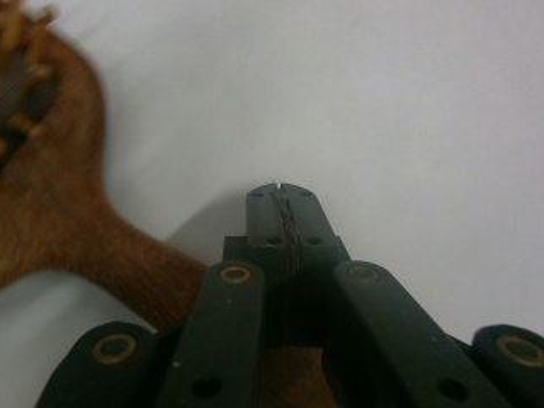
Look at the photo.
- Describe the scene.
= A dark gripper with its jaws closed or nearly closed reaches in from the bottom of the photo. Behind it, a brown wooden brush with wooden bristles lies on a plain white surface, partly cut off at the left edge. The rest of the surface is empty.
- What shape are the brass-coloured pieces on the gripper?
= Round rings
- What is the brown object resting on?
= The brown wooden brush is resting on a plain white surface.
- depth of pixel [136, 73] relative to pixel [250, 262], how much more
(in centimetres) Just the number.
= 3.6
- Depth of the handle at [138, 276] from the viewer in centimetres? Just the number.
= 8.1
